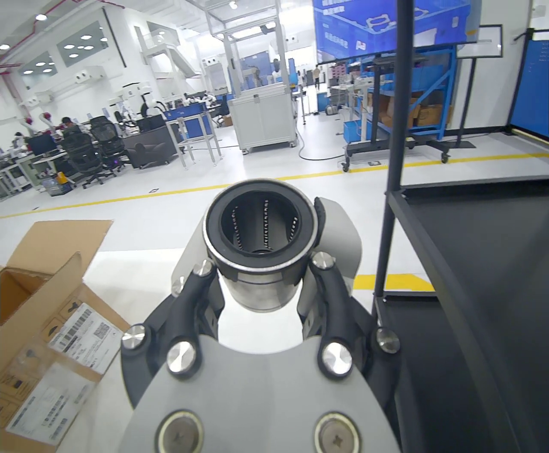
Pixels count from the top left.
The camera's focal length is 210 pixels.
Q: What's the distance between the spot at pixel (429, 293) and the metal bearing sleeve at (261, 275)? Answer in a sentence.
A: Between the spot at pixel (429, 293) and the metal bearing sleeve at (261, 275), the distance is 68.8 centimeters.
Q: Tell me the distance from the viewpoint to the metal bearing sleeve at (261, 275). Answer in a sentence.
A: The range from the camera to the metal bearing sleeve at (261, 275) is 8.0 centimeters.
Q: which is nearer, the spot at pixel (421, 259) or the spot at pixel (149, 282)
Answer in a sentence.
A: Of the spot at pixel (149, 282) and the spot at pixel (421, 259), the one nearer the lens is the spot at pixel (421, 259).
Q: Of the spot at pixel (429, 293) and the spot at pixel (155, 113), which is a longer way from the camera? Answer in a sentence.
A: Of the two, the spot at pixel (429, 293) and the spot at pixel (155, 113), the farther is the spot at pixel (155, 113).
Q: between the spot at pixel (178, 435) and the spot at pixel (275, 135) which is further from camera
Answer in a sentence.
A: Of the spot at pixel (178, 435) and the spot at pixel (275, 135), the one farther from the camera is the spot at pixel (275, 135).
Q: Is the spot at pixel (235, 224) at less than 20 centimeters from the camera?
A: Yes
